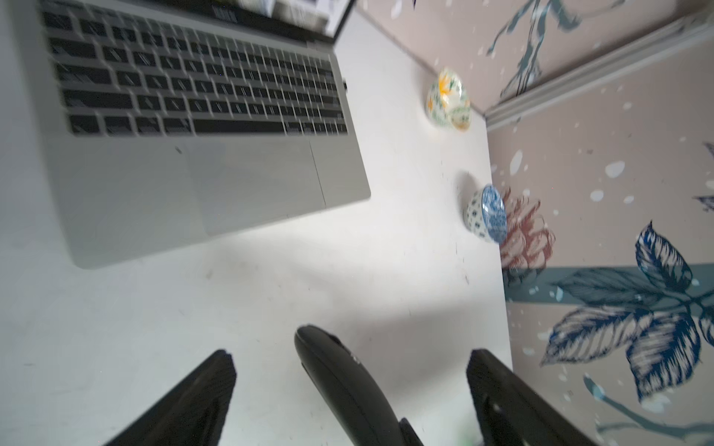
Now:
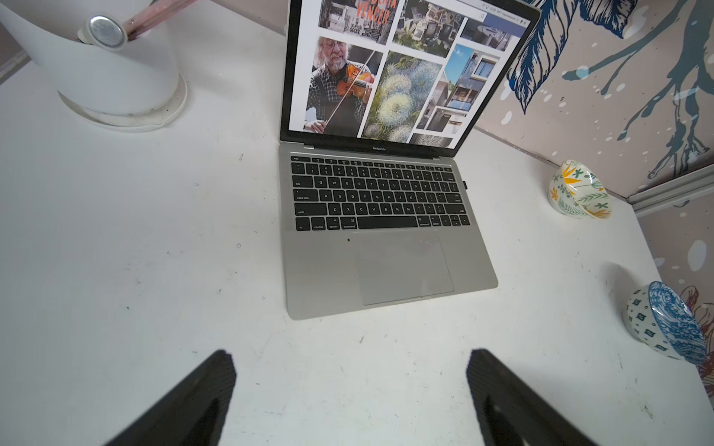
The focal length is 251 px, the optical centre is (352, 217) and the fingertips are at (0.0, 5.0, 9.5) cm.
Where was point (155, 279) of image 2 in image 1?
out of view
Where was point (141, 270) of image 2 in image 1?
out of view
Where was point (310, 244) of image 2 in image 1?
[105, 155]
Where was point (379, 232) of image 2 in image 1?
[230, 139]
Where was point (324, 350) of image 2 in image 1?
[149, 296]
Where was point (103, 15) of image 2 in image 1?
out of view
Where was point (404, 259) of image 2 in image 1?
[266, 174]
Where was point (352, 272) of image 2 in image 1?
[193, 193]
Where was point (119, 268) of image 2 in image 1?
out of view
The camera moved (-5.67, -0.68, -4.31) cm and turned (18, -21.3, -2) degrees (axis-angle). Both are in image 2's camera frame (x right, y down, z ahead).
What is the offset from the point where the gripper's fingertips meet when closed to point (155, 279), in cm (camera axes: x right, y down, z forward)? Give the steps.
In image 1: out of view, so can't triangulate
Depth ~ 24.2 cm
Right of the camera ~ -19.0 cm
Down from the camera ~ 5.6 cm
From the fingertips = (right, down, depth) - fingertips = (-19.0, 5.6, 24.2) - (0.0, 5.0, 9.5) = (-19.0, 0.6, 14.7) cm
If I closed now, would that point be between the fingertips? no
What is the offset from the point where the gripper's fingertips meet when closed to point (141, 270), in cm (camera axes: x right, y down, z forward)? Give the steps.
In image 1: out of view, so can't triangulate
Depth ~ 24.1 cm
Right of the camera ~ -20.3 cm
Down from the camera ~ 4.7 cm
From the fingertips = (right, down, depth) - fingertips = (-20.3, 4.7, 24.1) - (0.0, 5.0, 9.5) = (-20.3, -0.3, 14.6) cm
If I closed now, would that point be between the fingertips? no
